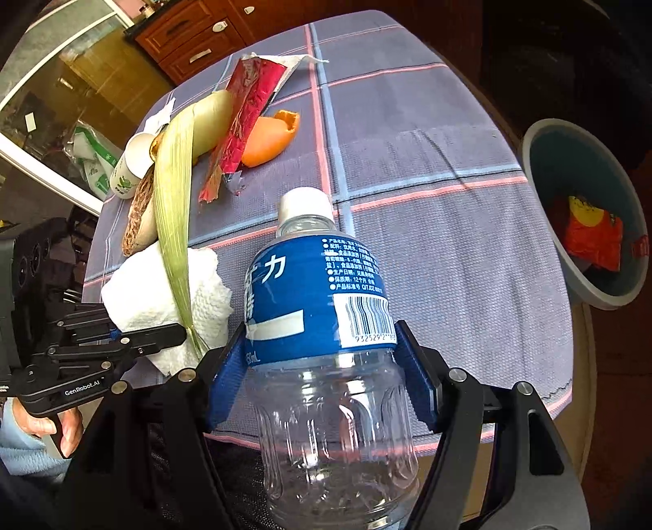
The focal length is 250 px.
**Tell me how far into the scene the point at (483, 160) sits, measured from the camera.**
0.139m.

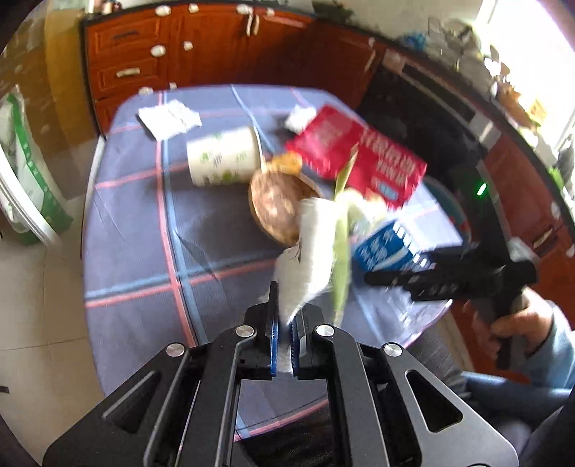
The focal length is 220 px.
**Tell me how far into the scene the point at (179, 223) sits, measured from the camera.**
0.220m.

